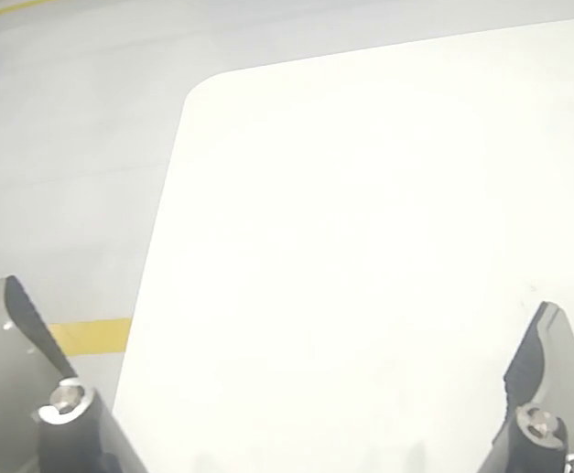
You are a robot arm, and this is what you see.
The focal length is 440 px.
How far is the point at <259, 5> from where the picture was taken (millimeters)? 2324 millimeters
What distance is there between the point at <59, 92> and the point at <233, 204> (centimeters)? 215.5 centimeters
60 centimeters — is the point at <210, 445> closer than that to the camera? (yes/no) Yes
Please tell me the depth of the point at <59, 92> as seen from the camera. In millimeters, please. 2184 millimeters
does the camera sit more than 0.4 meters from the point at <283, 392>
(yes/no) No
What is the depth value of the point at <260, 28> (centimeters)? 215.7 centimeters
